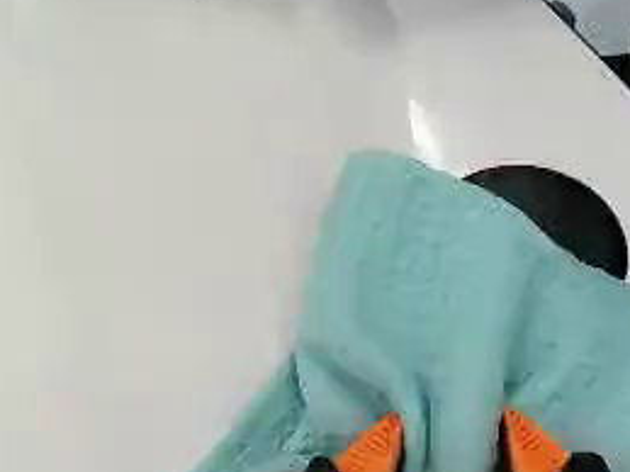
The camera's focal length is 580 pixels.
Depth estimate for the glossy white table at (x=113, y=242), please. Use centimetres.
28.3 cm
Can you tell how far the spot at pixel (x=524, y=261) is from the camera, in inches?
7.7 in
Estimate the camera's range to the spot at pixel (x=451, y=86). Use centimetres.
29.8 cm
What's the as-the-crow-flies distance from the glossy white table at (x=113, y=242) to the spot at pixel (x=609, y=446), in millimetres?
222 mm
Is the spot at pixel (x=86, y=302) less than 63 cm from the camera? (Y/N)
Y
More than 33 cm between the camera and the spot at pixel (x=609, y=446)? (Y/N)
N
